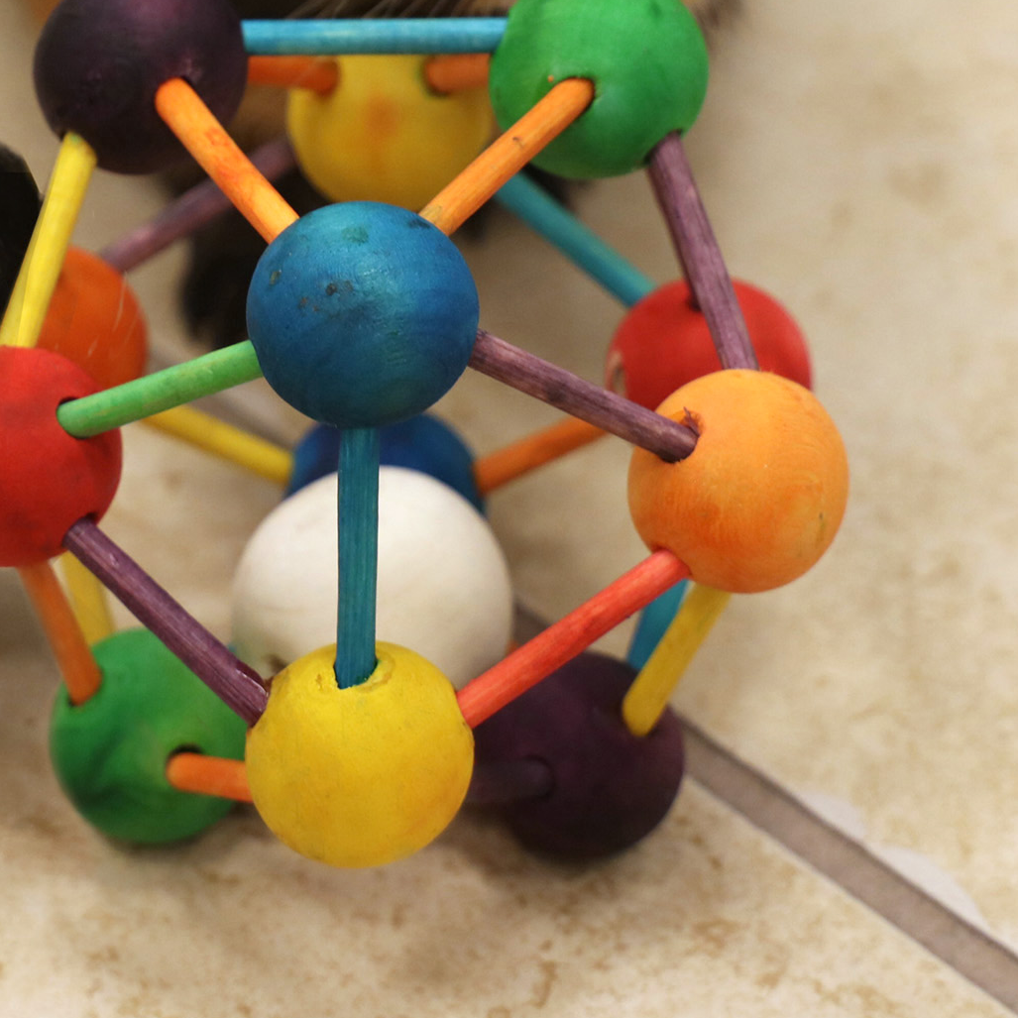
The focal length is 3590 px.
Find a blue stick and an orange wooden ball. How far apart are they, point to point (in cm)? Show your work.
Blue stick: pixel (356, 560), depth: about 38.2 cm
Orange wooden ball: pixel (743, 483), depth: about 38.6 cm
Offset in the image plane: about 4.3 cm
Depth offset = 38.6 - 38.2 = 0.4 cm
Straight-line distance = sqrt(offset in the image plane^2 + depth offset^2) = sqrt(4.3^2 + 0.4^2) = 4.3 cm
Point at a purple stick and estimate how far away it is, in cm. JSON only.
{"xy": [699, 252], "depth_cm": 41.2}
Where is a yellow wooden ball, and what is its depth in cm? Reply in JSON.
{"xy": [360, 757], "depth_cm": 37.8}
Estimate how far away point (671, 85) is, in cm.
41.1
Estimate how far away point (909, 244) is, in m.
0.52
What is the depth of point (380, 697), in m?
0.38
